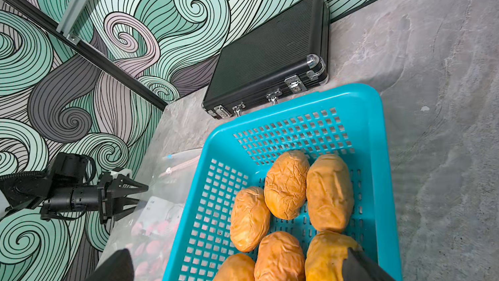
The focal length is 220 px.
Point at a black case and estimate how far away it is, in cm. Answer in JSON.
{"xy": [271, 63], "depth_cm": 44.4}
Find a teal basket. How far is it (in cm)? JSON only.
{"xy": [330, 122], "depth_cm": 28.6}
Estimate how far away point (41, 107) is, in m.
0.67
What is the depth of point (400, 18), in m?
0.39
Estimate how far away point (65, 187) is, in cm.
50.2
